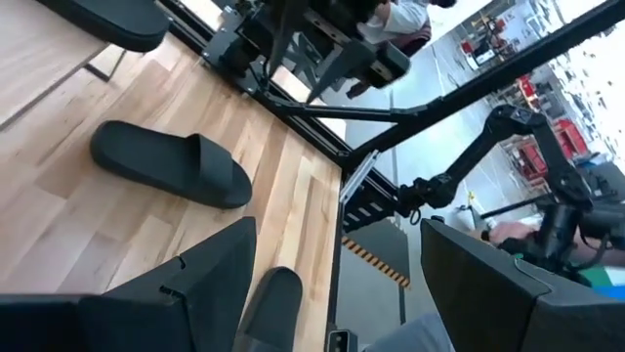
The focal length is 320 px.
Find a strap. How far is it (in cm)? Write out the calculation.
Location: (213, 155)
Edges: (207, 139), (217, 191)
Size in the image = √((217 - 207)² + (191 - 139)²) = 53 px
True size ≈ 8.1 cm
Depth = focal length × true size / size in the image = 320 × 8.1 / 53 = 48.9 cm
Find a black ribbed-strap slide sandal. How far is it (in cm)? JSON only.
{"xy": [129, 22], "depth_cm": 32.3}
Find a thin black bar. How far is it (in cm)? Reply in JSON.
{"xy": [428, 120], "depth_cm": 67.6}
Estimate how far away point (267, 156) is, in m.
0.650
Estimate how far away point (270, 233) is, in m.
0.574
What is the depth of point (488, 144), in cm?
79.5
